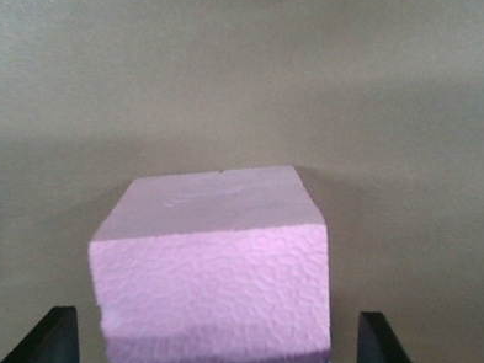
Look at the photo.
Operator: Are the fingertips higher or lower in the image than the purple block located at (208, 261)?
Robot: lower
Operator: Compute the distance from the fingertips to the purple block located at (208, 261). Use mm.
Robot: 61
